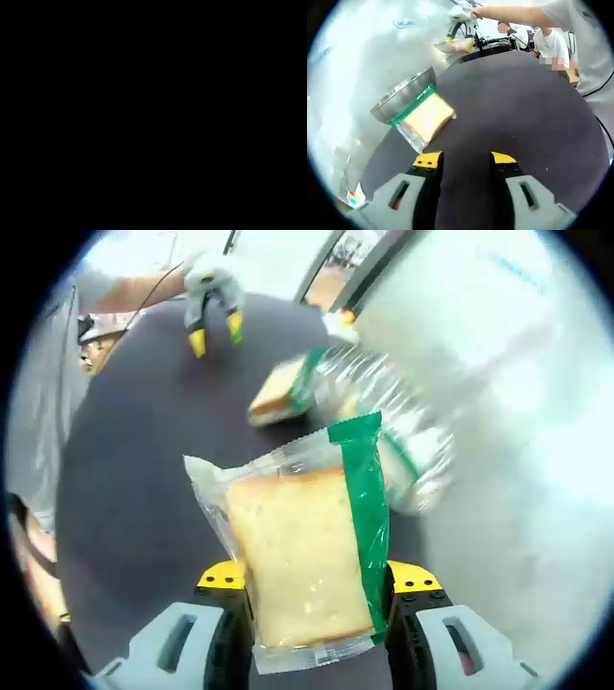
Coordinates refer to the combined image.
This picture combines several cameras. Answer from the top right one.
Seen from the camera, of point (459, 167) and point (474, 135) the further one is point (474, 135).
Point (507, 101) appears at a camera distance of 9.1 inches.
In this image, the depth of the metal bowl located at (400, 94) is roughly 7.7 inches.
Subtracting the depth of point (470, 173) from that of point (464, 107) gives 5.8 inches.
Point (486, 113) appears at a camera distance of 9.0 inches.
